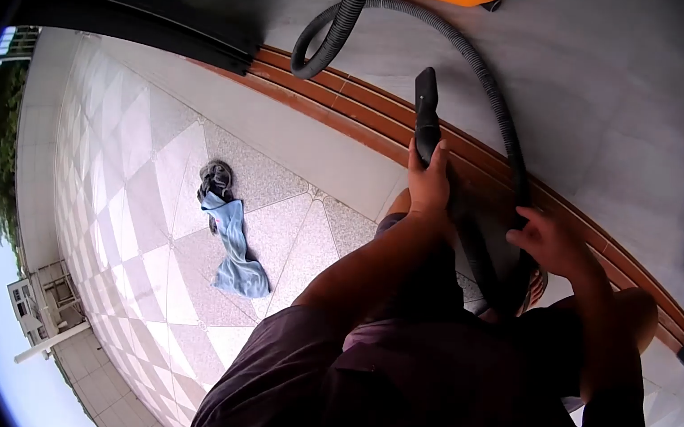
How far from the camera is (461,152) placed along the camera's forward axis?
57.5 centimetres

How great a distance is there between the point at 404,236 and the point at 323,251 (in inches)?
18.24

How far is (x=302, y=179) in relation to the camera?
818mm

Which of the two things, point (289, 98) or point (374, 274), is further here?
point (289, 98)

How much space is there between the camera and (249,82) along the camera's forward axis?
830mm

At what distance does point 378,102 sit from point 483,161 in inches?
12.16

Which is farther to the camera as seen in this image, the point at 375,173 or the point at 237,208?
the point at 237,208

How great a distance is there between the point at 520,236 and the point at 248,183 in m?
0.809

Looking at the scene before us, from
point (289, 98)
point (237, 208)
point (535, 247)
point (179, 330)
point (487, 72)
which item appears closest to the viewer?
point (535, 247)

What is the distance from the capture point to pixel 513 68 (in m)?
0.514

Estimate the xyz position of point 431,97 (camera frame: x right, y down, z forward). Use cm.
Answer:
(17.8, -24.2, 51.3)

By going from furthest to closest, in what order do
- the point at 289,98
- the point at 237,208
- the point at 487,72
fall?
1. the point at 237,208
2. the point at 289,98
3. the point at 487,72

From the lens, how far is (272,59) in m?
0.768

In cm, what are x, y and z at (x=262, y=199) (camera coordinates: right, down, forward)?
(-26.2, -4.5, 88.1)

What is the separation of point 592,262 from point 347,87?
70.0 cm

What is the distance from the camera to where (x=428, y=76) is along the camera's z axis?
1.811 feet

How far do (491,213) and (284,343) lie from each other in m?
0.518

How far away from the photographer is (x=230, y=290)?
96.2 cm

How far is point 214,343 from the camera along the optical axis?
1138 mm

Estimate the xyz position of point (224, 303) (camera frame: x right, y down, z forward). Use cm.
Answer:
(-50.7, 36.8, 104.3)

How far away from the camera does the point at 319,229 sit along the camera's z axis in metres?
0.818

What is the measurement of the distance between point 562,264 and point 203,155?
1112 millimetres

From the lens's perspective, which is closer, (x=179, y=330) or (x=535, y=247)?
(x=535, y=247)
